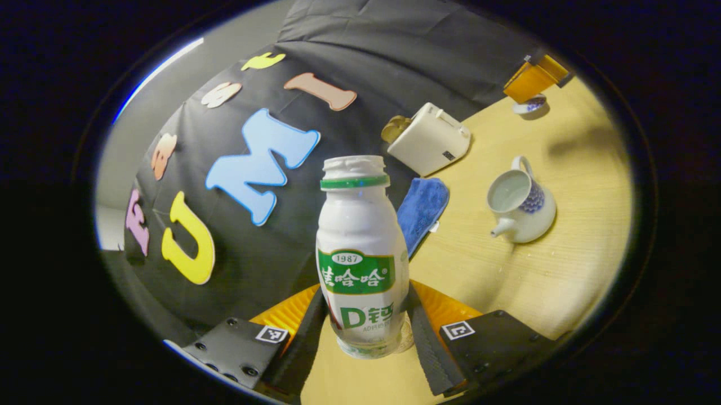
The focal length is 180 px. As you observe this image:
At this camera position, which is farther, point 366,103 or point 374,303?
point 366,103

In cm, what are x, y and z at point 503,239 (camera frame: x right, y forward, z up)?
(19.4, 18.5, -5.4)

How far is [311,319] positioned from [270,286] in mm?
540

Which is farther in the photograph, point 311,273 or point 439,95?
point 439,95

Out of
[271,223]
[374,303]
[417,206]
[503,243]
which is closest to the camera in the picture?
[374,303]

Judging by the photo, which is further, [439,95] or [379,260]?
[439,95]

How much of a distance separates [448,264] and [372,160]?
25.9 cm

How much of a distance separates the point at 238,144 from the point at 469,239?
0.751 m

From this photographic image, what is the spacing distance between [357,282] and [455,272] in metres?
0.221

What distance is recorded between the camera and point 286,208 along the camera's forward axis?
525 millimetres

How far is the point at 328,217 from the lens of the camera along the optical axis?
0.294ft

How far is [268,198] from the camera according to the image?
20.30 inches

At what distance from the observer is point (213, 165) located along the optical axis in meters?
0.486

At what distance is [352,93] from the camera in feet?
2.056

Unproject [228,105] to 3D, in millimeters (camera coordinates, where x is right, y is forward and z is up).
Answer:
(-603, 523, 515)

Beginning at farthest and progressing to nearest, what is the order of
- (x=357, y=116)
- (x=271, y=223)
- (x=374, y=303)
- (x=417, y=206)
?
(x=357, y=116) > (x=271, y=223) > (x=417, y=206) > (x=374, y=303)

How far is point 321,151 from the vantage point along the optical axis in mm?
566

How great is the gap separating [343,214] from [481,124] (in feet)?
1.979

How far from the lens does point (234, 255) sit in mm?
474

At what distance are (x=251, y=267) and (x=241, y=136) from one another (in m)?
0.534

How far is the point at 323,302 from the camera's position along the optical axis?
0.104 metres

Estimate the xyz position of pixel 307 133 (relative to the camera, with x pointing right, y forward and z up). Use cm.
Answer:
(-18.7, 56.2, 28.5)

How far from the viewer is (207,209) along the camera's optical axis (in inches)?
18.45
